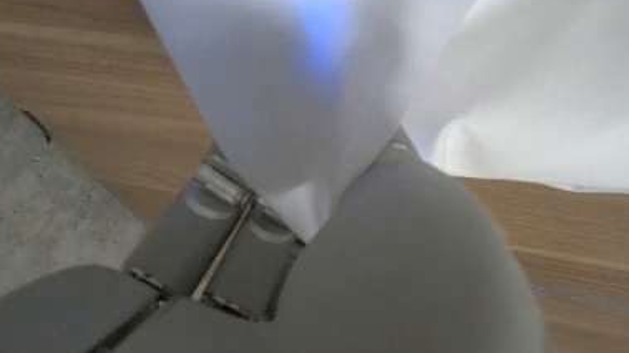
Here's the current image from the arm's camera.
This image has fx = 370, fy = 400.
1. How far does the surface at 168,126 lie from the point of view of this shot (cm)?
31.5 cm
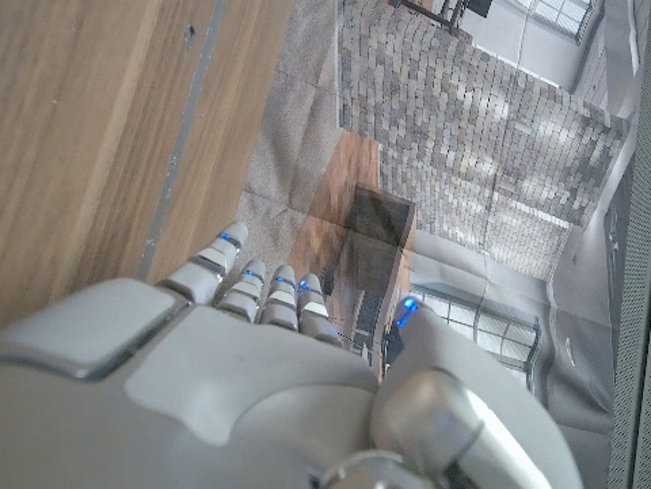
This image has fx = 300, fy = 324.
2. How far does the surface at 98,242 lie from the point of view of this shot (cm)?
14.7 cm
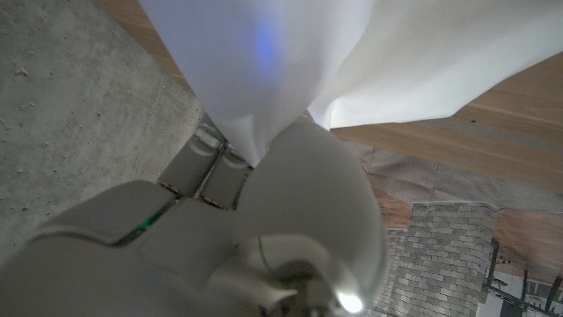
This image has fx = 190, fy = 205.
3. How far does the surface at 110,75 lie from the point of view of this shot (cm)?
35.2 cm
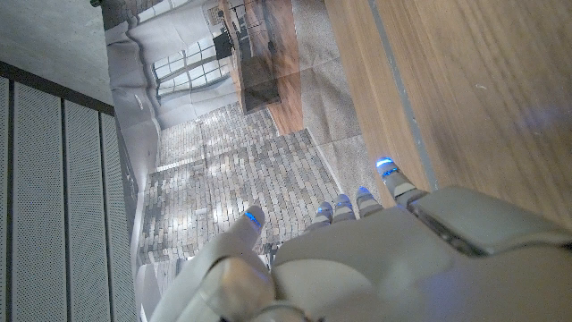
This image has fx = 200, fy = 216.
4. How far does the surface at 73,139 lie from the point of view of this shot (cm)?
120.7 cm
